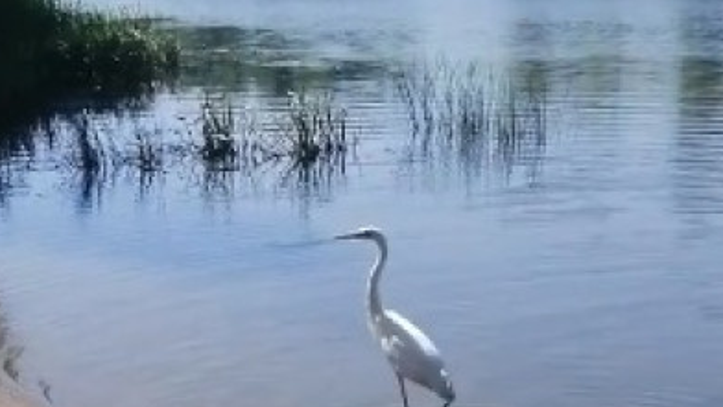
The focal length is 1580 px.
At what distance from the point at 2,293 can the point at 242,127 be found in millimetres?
10792

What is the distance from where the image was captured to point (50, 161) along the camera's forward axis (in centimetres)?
2574

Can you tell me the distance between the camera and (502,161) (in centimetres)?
2371

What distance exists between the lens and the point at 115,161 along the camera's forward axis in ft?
82.1

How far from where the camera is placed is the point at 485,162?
23.6m

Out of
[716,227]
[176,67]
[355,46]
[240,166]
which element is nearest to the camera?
[716,227]

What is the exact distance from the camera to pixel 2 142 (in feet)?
89.4

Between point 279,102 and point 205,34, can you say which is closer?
point 279,102

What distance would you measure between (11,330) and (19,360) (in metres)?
1.10

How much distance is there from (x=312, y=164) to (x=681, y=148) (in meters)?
5.69

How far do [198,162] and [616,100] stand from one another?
9.54 metres

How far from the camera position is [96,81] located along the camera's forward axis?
3337cm

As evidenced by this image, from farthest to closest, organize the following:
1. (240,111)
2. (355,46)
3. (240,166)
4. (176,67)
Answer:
(355,46)
(176,67)
(240,111)
(240,166)

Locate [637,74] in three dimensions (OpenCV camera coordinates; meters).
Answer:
(6.08, -2.85, 34.91)

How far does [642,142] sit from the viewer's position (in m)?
25.2

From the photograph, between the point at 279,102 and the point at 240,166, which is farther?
the point at 279,102

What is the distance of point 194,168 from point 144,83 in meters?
10.6

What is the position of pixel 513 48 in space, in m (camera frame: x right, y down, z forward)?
(3.98, -4.05, 41.40)

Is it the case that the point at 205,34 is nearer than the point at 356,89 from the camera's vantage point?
No

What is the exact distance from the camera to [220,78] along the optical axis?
36783mm

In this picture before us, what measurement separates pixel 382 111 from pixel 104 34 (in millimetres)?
7775

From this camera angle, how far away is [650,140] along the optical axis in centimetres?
2539

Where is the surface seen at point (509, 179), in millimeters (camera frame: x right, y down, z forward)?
(2089, -337, 22287)
